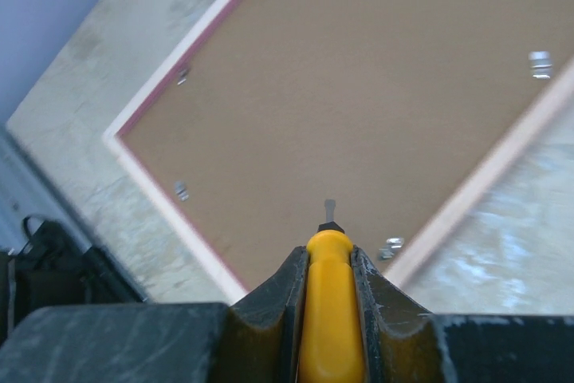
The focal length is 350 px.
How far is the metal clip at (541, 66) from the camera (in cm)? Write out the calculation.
Real size ≈ 2.3 cm
Endpoints: (539, 51), (543, 78)
Size in pixels = √((543 - 539)² + (78 - 51)²) = 27 px
Distance = focal length · real size / size in pixels = 350 · 2.3 / 27 = 29.8 cm
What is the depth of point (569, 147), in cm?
26.3
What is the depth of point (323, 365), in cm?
8.1
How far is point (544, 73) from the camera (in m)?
0.278
